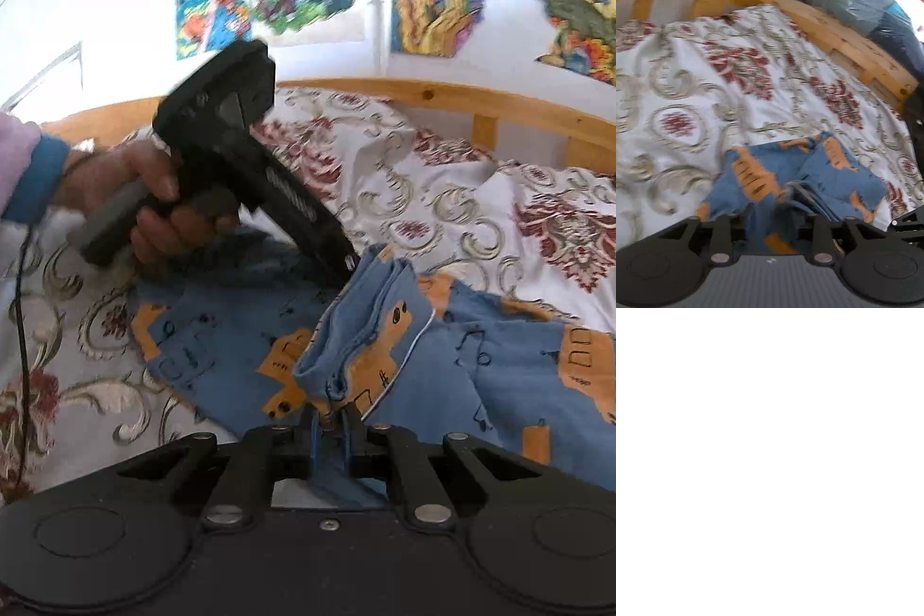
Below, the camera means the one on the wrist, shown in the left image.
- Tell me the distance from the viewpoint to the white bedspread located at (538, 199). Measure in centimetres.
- 37.0 cm.
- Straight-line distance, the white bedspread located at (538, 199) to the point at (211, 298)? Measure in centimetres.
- 40.4 cm.
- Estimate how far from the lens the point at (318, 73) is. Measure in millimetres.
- 636 mm.
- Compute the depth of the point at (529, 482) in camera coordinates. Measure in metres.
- 0.056 m.
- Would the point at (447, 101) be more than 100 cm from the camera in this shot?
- No.
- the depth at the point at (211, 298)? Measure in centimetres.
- 26.2 cm.
